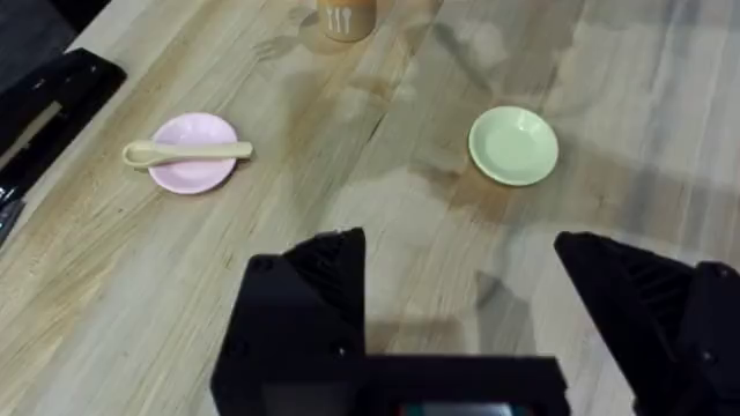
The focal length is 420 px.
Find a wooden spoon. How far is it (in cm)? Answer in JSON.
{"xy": [185, 150], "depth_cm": 36.6}
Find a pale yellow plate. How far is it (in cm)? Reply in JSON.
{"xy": [513, 145], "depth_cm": 38.4}
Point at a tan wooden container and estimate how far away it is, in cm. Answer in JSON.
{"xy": [346, 16], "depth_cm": 39.7}
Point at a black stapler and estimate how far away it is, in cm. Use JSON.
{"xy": [52, 98], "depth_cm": 35.9}
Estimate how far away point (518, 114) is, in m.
0.389
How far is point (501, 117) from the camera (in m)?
0.390
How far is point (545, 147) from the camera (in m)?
0.380
